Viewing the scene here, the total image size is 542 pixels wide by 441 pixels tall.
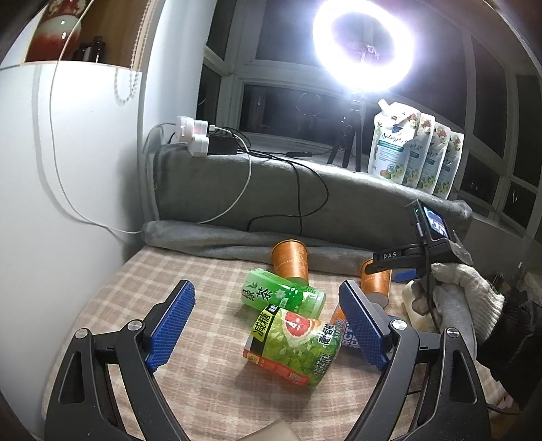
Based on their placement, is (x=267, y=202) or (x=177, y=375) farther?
(x=267, y=202)

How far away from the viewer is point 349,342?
244mm

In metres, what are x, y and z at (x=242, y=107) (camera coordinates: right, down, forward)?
(-0.143, -0.689, 1.070)

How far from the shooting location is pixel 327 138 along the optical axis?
3.669 ft

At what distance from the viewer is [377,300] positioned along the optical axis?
0.32 meters

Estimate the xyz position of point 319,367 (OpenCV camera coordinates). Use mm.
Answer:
(54, 147, 175)

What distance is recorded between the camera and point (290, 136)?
3.732 ft

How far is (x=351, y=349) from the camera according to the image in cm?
26.3

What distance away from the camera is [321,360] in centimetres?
17.8

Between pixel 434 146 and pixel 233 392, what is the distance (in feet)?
2.44

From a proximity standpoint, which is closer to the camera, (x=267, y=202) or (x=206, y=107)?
(x=267, y=202)

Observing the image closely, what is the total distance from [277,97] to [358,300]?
121.5 cm

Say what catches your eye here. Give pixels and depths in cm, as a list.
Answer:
- green tea can (283, 295): 28.7 cm
- green grapefruit can (295, 346): 19.3 cm
- plaid table (203, 373): 20.7 cm

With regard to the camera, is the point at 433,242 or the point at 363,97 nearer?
the point at 433,242

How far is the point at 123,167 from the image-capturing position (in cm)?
37.2

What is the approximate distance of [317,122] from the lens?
3.555 ft

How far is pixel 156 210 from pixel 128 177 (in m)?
0.11

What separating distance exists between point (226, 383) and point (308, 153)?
1.719 feet
